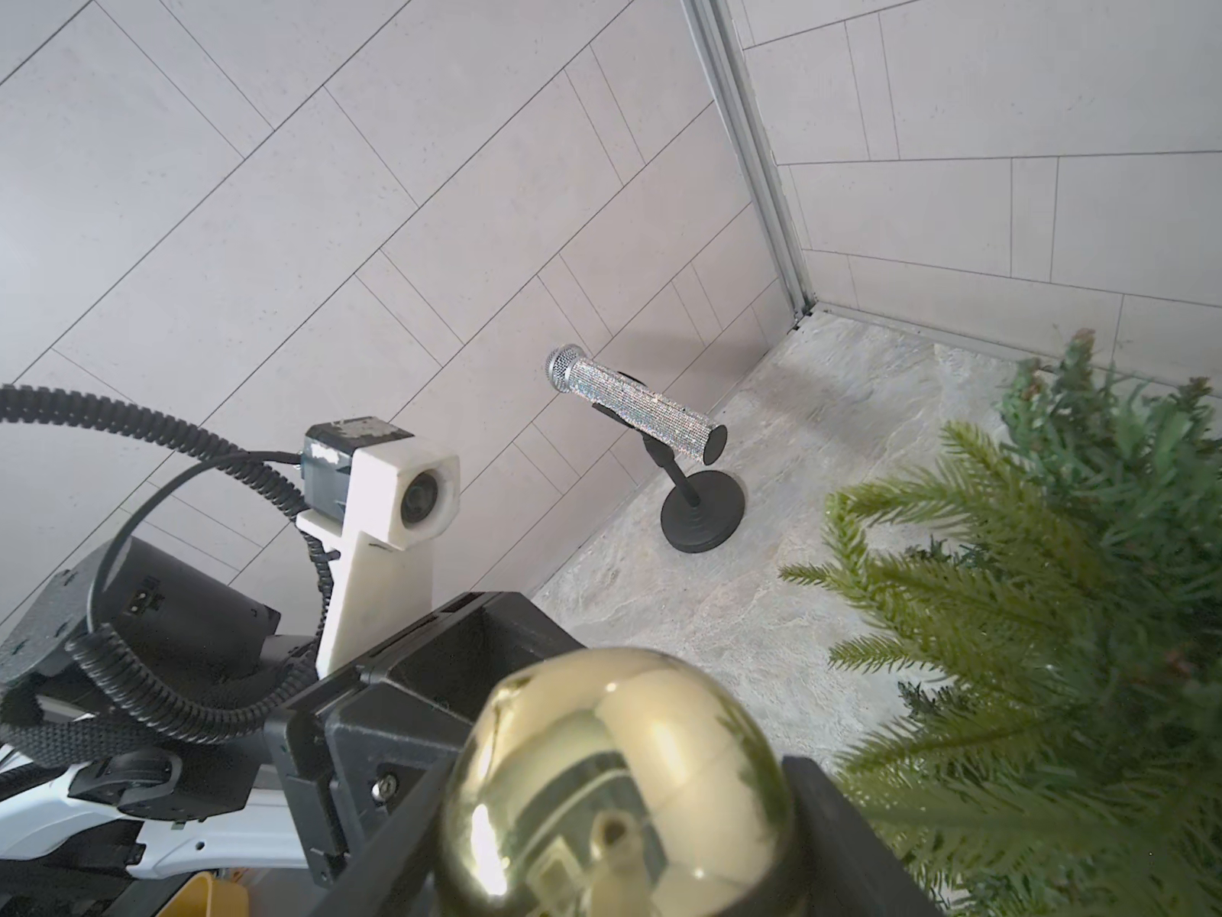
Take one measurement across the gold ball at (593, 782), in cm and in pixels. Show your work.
Actual size ≈ 5.1 cm
Endpoints: (449, 782), (786, 782)
Size in the image = 786 − 449 = 337 px
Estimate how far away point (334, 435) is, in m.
0.185
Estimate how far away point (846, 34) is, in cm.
48.6
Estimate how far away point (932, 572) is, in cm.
16.5
